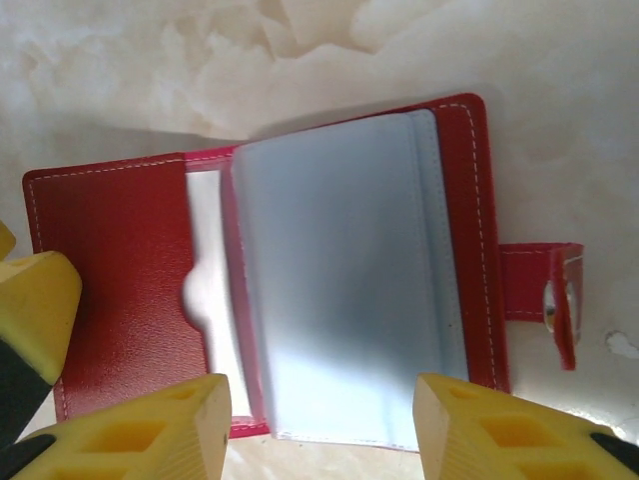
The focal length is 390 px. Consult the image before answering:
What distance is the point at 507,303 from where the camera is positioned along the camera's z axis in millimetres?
106

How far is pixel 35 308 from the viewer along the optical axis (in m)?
0.112

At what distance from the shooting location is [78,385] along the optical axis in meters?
0.143

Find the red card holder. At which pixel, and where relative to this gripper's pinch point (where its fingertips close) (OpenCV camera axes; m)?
(120, 270), offset (-0.072, -0.026, 0.046)

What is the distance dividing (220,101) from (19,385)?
4.22 inches

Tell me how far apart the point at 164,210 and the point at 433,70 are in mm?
98

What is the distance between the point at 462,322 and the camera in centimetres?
10.9

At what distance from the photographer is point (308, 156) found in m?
0.115

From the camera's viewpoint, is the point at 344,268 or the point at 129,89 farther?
the point at 129,89

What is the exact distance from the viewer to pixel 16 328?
0.341 feet

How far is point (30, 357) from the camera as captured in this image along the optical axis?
10.8 centimetres

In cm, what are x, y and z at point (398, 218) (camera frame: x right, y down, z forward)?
(2.2, -0.7, 10.7)

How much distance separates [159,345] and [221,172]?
0.065 m

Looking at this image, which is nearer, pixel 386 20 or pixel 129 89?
pixel 386 20

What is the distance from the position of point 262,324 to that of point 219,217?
40 millimetres

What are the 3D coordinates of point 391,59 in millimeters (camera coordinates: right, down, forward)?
(21, -54, 114)

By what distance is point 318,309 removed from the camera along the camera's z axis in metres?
0.118

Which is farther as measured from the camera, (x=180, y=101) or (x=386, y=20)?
(x=180, y=101)
